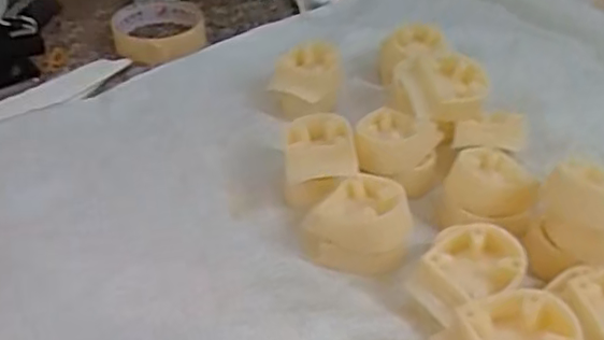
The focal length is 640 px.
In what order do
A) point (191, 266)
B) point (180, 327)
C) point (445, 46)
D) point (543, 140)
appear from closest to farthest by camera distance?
point (180, 327) < point (191, 266) < point (543, 140) < point (445, 46)

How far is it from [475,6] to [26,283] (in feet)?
1.64

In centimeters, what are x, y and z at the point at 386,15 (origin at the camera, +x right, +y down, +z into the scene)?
(8.7, -15.8, 65.8)

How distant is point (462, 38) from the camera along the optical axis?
620 mm

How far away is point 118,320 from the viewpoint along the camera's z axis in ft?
1.13

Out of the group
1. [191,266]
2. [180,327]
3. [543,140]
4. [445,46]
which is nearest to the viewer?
[180,327]

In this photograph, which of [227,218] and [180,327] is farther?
[227,218]

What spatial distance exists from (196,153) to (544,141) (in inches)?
10.55

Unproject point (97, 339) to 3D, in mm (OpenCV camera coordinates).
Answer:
(-108, 89, 336)

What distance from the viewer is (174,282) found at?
1.203 feet

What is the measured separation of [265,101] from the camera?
0.52 metres

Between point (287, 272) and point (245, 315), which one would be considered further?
point (287, 272)

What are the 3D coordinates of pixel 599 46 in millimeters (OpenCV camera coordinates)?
(268, -111, 576)

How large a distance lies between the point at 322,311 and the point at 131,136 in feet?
0.71

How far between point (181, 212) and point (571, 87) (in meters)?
0.36

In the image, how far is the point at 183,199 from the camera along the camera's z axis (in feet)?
1.41

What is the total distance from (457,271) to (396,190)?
0.06m

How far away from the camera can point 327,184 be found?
0.41m

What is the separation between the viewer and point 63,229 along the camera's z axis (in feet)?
1.30

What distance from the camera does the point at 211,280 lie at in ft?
1.21

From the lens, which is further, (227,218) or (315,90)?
(315,90)

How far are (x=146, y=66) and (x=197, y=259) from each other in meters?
0.25

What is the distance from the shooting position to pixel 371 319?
0.36m
